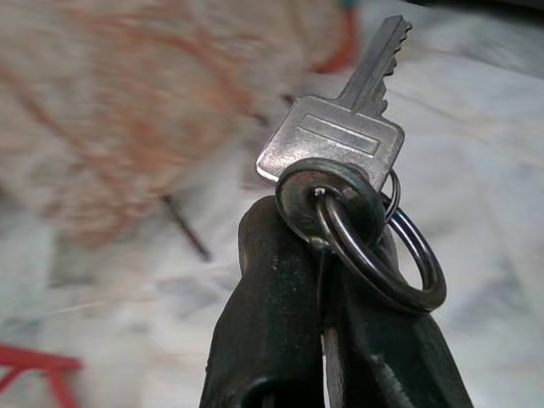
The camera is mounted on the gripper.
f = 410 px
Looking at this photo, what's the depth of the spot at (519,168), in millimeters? 974 mm
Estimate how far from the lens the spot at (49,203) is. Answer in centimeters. 80.0 cm
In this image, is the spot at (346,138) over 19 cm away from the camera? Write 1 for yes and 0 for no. 0
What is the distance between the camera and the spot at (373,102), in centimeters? 9.7 cm
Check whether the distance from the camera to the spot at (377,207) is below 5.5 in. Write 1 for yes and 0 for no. 1
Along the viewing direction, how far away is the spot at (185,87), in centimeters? 87.2 cm
